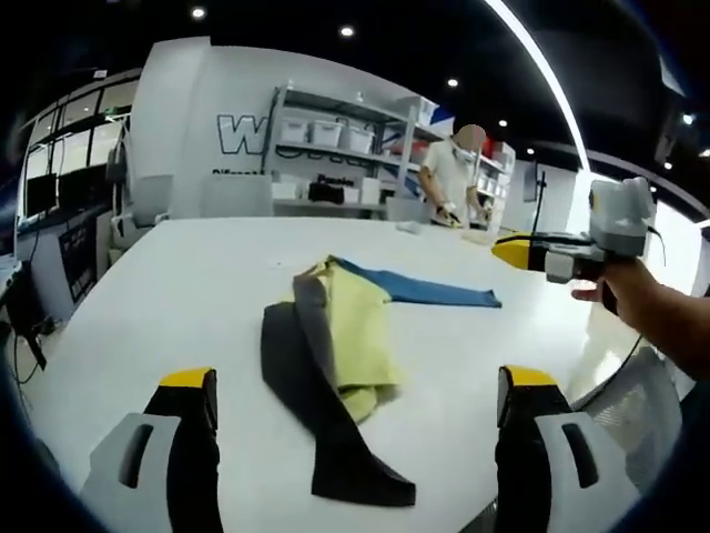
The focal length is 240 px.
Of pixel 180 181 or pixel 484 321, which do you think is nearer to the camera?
pixel 484 321

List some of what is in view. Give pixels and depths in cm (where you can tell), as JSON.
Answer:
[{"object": "person", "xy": [455, 178], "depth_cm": 153.9}, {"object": "white table", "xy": [166, 290], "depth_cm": 33.7}, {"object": "grey chair", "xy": [655, 411]}, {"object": "crumpled garment", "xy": [346, 333], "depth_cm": 29.4}]

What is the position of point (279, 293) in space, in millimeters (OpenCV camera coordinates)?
(-152, 51, 420)

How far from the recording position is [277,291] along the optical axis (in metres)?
0.425

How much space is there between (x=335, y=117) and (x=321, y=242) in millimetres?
2457

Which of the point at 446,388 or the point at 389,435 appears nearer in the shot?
the point at 389,435

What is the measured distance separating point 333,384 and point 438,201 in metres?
1.520

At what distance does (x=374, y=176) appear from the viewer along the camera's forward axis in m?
3.037

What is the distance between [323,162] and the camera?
266.0 cm

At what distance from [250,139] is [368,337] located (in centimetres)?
263.1

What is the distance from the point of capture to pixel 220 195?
1.133 m

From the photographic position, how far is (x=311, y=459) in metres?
0.153

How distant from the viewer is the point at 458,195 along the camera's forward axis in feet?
5.185

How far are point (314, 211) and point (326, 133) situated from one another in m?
0.928

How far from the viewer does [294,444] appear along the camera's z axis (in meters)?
0.164

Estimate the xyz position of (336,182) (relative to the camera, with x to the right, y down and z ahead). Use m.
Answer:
(-0.299, -1.052, 2.841)

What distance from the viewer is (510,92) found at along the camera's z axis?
2446 millimetres

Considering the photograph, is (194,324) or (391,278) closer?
(194,324)
